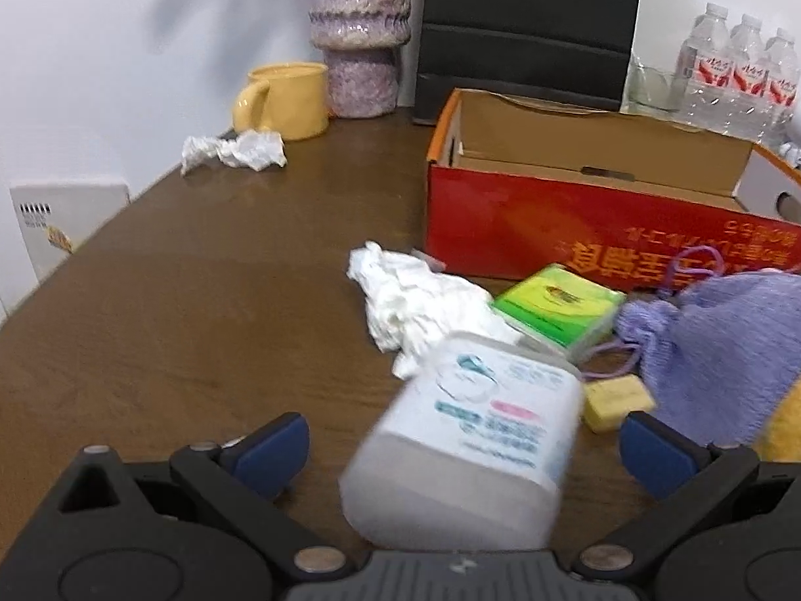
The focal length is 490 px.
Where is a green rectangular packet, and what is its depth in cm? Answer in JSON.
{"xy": [557, 302], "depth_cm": 25.3}
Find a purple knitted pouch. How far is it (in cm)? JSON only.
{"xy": [736, 341], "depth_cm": 17.3}
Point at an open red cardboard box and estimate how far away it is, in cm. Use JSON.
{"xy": [598, 229], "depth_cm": 27.6}
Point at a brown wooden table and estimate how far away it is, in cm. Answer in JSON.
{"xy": [173, 316], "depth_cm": 24.8}
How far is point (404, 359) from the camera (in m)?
0.229
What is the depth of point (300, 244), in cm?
32.3
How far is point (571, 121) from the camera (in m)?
0.455
